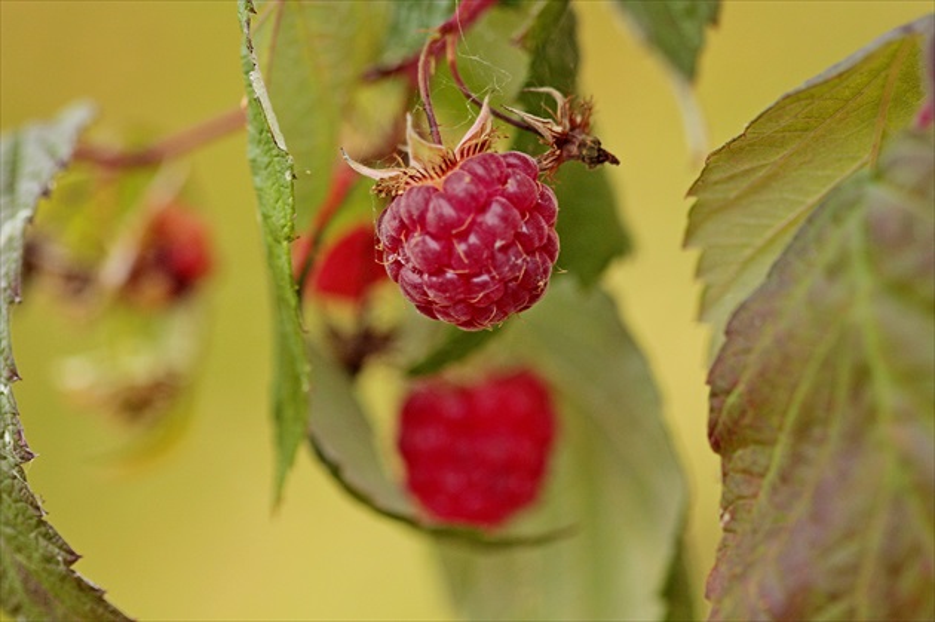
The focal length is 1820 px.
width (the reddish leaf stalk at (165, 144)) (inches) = 0.1
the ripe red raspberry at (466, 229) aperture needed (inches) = 0.6
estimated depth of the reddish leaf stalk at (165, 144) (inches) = 9.7
